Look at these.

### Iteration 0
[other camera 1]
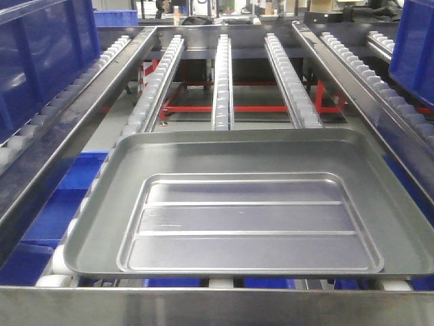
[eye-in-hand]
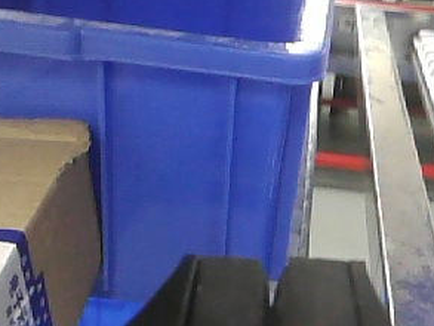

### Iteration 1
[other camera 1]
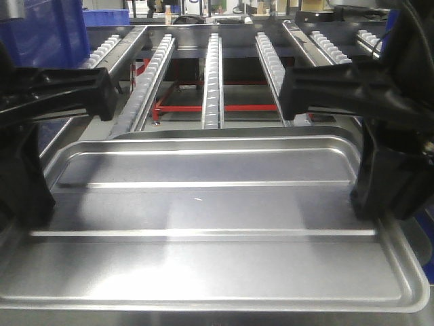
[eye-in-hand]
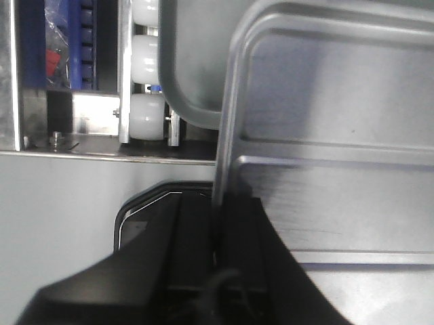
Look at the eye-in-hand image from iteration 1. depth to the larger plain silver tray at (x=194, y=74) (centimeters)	22.8
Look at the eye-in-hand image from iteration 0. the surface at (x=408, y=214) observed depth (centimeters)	51.9
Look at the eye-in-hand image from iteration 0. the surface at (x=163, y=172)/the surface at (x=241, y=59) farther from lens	surface at (x=163, y=172)
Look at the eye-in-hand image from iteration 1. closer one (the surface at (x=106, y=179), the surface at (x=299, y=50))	surface at (x=299, y=50)
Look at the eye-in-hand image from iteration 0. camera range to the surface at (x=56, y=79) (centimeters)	36.5
